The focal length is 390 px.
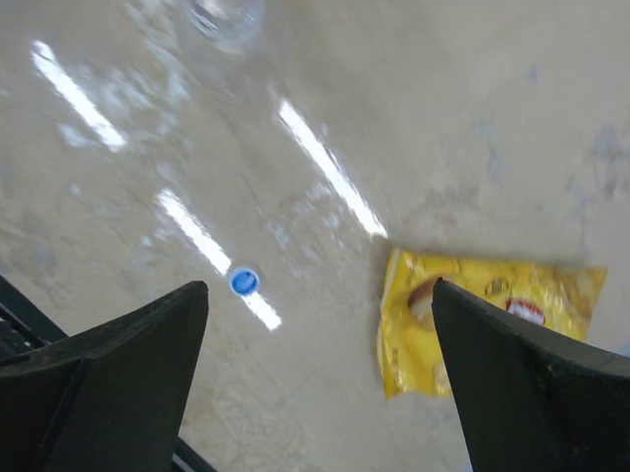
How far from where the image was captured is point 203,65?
0.351 m

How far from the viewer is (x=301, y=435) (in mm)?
436

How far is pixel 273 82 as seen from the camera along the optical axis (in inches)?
14.19

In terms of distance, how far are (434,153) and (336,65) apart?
12.7cm

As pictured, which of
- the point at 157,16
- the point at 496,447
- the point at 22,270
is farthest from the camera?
the point at 22,270

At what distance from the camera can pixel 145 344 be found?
0.099 meters

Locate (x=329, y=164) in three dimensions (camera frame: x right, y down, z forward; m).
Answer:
(0.015, -0.070, 0.380)

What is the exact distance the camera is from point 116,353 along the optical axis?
86 mm

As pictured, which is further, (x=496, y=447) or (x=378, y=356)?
(x=378, y=356)

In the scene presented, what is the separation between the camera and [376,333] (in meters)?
0.420

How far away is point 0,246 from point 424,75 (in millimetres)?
429

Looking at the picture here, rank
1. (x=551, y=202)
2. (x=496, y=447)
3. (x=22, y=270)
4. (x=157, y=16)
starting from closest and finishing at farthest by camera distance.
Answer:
(x=496, y=447), (x=157, y=16), (x=22, y=270), (x=551, y=202)

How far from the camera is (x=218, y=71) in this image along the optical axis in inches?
13.93

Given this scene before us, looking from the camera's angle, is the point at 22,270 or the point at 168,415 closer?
the point at 168,415

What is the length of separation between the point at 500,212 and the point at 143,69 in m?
0.374

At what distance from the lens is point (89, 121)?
0.351 metres

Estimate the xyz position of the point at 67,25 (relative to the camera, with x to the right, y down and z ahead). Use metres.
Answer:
(-0.210, -0.179, 0.334)

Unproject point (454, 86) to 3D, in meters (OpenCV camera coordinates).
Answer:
(0.137, -0.146, 0.378)

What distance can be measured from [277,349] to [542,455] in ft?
1.169

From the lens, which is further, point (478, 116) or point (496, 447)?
point (478, 116)

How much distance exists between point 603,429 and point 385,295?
329 millimetres

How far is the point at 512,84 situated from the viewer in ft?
1.257

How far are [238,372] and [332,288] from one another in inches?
5.32
